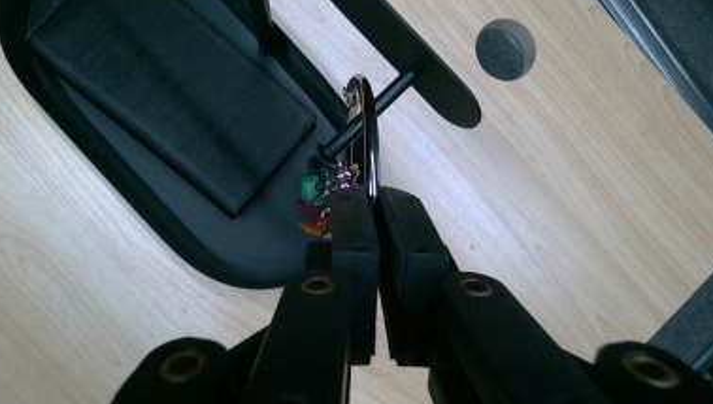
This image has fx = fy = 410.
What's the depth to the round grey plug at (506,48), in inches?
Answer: Roughly 13.1in.
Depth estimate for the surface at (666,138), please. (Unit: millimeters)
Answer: About 349mm from the camera.
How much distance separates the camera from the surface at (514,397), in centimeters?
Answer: Roughly 5.0cm.
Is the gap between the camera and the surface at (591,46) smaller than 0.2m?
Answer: No.
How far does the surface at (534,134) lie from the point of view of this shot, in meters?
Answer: 0.334m from the camera.
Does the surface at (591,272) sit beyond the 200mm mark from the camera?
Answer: Yes.
